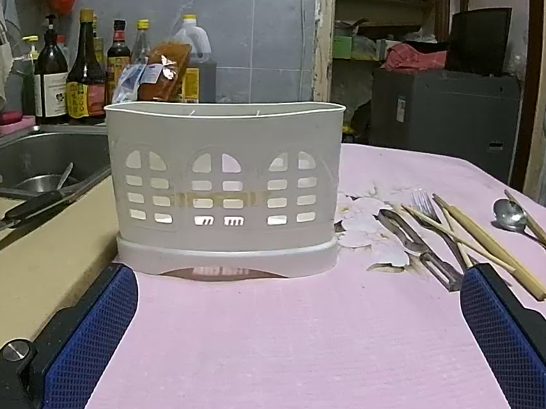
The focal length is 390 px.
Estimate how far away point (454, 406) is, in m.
0.167
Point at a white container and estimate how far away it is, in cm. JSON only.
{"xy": [220, 190], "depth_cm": 27.9}
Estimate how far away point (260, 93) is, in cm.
100.8
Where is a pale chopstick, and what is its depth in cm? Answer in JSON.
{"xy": [405, 208], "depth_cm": 44.6}
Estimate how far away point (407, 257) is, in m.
0.331
